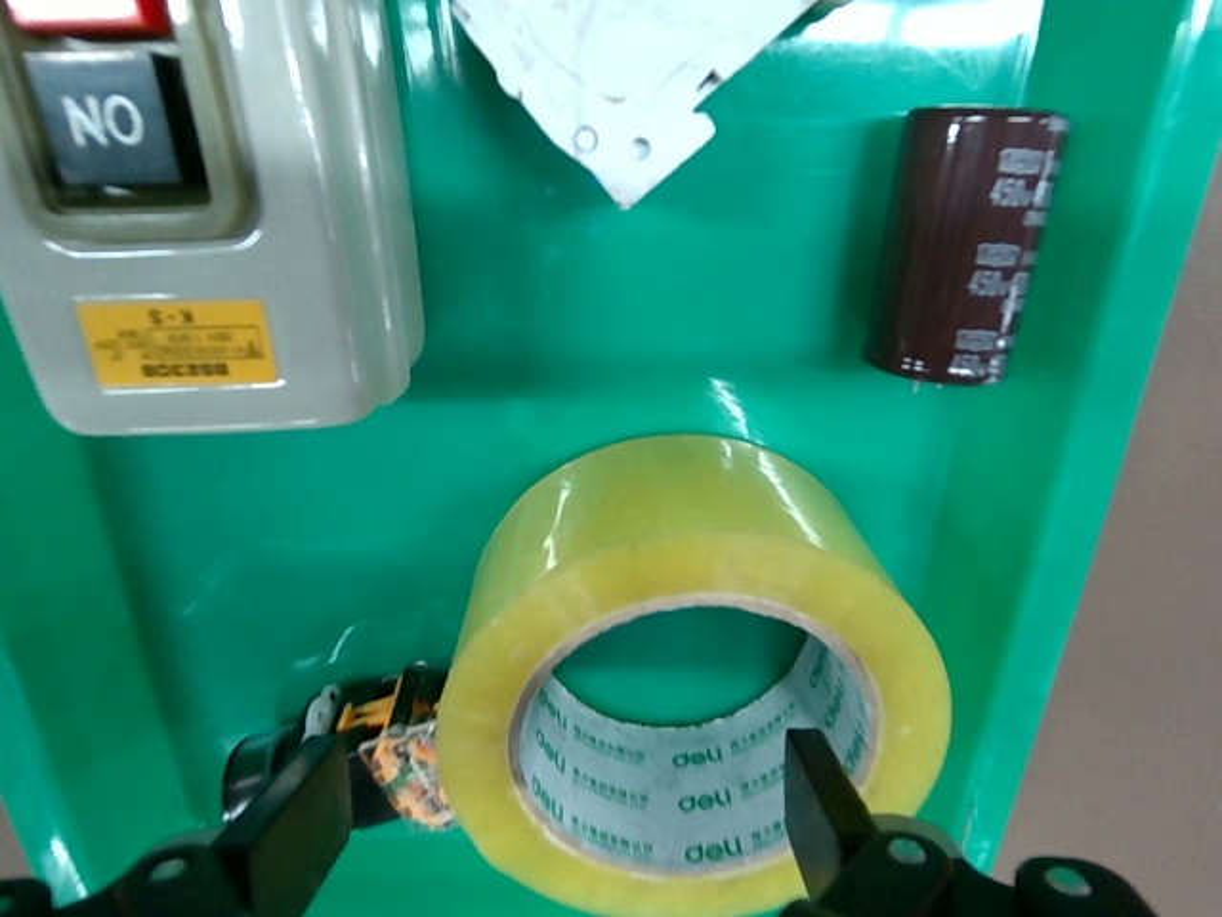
Input: Assuming grippers parked at each side edge of the image and the closer one picks things up, will the right gripper pick up the grey switch box @ [111, 106]?
a) no
b) yes
Output: a
Input: From the viewpoint of someone looking back toward the camera, is the grey switch box @ [111, 106] on their right or left?
a) left
b) right
Output: b
Input: To slide the green tray @ [193, 583] away from the centre of the photo, which side of it should I push, left or right?
a) right
b) left
Output: a
